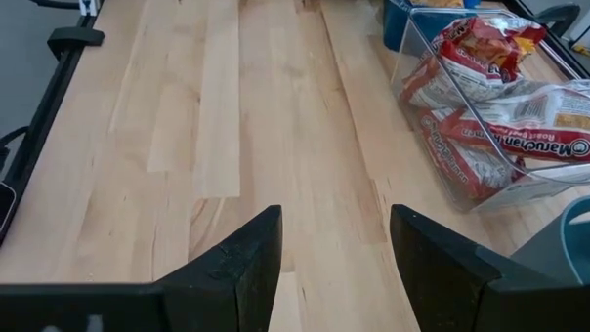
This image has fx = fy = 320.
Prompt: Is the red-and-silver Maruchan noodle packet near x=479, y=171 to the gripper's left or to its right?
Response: right

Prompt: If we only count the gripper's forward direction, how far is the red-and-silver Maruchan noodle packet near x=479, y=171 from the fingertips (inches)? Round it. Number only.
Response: 8

